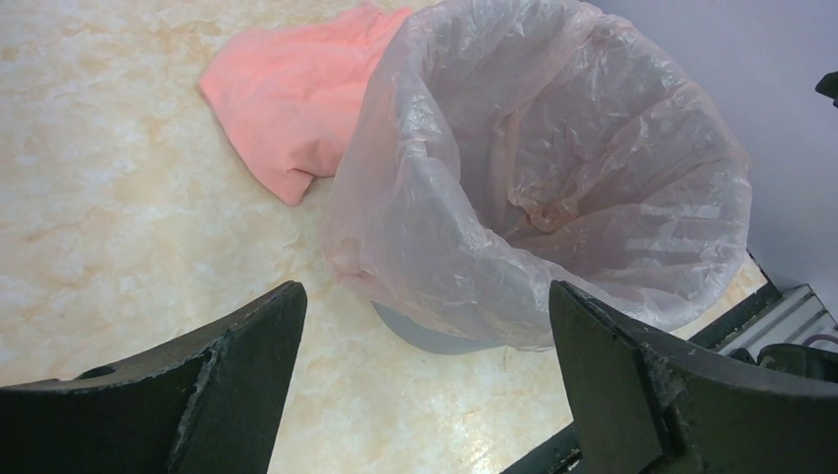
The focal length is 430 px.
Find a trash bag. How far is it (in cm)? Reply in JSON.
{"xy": [545, 162], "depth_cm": 42.7}
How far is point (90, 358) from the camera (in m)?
0.37
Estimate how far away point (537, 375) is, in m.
0.49
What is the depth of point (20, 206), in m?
0.40
